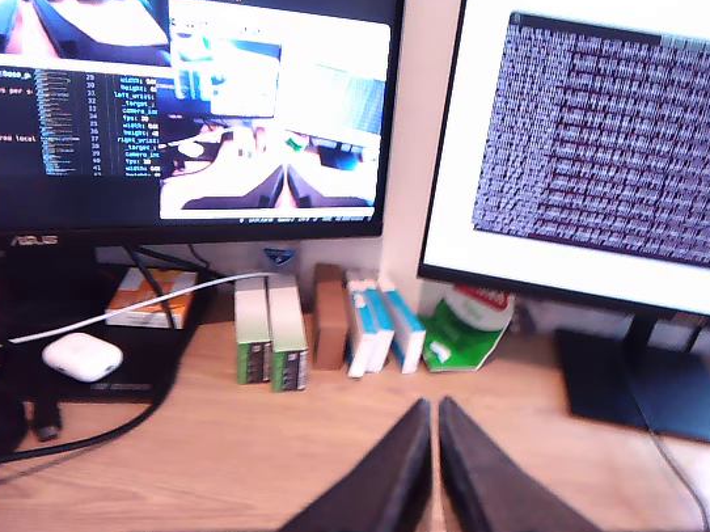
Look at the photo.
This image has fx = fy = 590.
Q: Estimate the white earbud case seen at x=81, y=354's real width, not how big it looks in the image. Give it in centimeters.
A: About 6.0cm.
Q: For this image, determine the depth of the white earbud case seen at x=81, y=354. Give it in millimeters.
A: About 543mm.
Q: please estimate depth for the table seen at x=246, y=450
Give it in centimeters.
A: About 51.0cm.
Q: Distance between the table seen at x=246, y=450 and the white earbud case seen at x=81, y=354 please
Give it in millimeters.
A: About 181mm.
